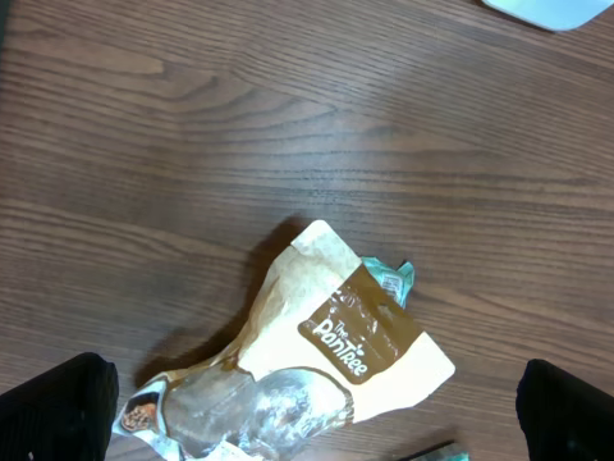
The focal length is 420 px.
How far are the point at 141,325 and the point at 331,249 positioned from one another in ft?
0.54

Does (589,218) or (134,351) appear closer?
(134,351)

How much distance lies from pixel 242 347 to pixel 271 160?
0.459 ft

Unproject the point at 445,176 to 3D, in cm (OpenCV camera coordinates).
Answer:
(11.5, -4.5, 34.2)

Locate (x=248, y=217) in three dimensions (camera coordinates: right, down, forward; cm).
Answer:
(-4.5, -1.0, 32.5)

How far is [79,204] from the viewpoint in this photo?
1.010 feet

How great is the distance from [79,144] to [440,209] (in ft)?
0.93

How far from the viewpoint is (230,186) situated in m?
0.32

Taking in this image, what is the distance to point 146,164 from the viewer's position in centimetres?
31.0

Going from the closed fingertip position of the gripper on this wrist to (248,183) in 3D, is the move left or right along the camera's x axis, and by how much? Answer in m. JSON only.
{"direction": "left", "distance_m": 0.045}

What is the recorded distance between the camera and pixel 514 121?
0.34m

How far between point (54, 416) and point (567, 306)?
1.359 ft

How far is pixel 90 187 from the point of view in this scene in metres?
0.31

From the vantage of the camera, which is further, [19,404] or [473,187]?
[473,187]

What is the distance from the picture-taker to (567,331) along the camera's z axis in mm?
379

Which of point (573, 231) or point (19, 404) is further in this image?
point (573, 231)

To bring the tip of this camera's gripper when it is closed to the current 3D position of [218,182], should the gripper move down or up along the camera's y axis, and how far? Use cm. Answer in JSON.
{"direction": "up", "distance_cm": 7.1}

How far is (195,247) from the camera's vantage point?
323mm

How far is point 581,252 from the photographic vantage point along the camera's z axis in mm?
369

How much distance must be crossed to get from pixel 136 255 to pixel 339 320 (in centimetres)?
16.3

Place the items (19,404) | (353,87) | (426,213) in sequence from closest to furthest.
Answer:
(19,404) < (353,87) < (426,213)

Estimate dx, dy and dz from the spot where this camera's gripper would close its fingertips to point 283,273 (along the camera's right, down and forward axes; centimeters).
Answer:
(-1.6, -0.6, 18.1)

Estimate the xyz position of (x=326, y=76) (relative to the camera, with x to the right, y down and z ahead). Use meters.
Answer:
(0.015, -0.118, 0.319)

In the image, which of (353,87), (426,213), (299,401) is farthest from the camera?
(426,213)

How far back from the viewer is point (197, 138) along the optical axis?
313 millimetres

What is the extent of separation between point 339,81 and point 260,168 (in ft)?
0.30

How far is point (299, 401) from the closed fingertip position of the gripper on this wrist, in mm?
226
